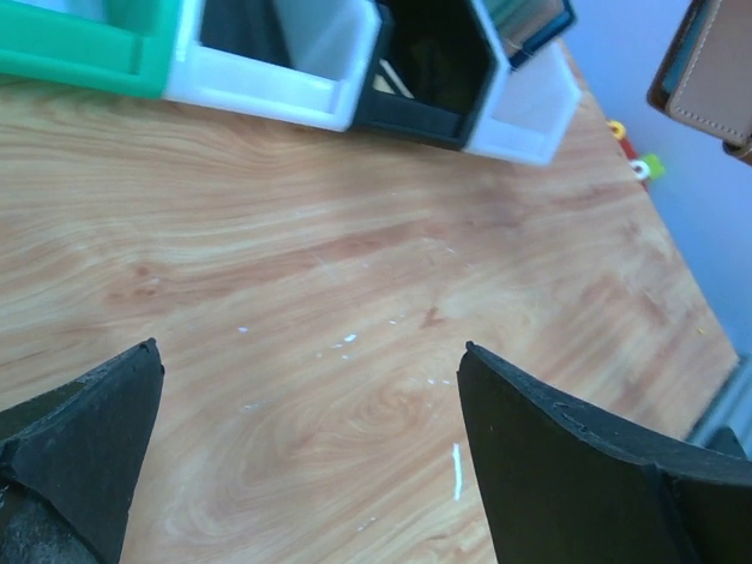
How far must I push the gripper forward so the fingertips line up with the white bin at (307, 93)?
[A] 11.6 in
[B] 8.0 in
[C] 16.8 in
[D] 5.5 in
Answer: B
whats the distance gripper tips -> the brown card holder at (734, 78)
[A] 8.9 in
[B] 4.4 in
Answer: A
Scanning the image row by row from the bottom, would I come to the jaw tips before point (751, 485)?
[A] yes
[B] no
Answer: B
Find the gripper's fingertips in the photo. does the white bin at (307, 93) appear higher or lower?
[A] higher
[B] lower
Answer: A
